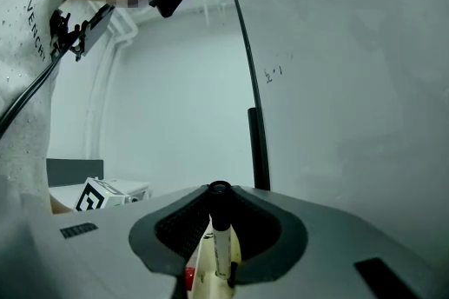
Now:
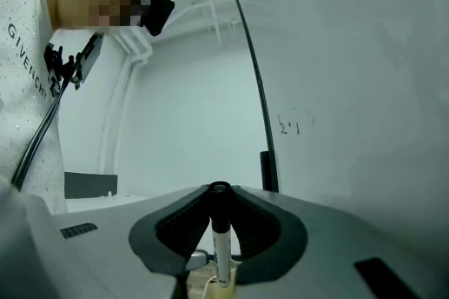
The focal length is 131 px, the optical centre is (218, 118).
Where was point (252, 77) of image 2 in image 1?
[239, 61]
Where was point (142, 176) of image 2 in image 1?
[129, 160]
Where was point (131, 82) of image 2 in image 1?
[115, 63]
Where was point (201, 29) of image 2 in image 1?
[189, 10]
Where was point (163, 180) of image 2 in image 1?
[150, 162]
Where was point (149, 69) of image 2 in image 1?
[134, 50]
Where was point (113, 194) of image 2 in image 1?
[99, 179]
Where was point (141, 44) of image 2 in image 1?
[127, 24]
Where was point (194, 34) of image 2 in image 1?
[181, 15]
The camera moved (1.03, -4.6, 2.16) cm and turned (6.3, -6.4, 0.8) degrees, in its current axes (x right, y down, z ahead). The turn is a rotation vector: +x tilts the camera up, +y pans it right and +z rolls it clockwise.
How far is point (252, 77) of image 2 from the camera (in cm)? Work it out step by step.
Match in image 1: (239, 61)
Lens distortion: small
Corrected for the turn = (239, 61) rotated by (-6.3, 6.4, -0.8) degrees = (252, 76)
Shift in y = 76 - 77 = -1 px, too small to triangulate
Estimated depth: about 179.1 cm
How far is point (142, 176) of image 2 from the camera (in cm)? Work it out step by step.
Match in image 1: (129, 160)
Lens distortion: too large to triangulate
Estimated depth: about 157.6 cm
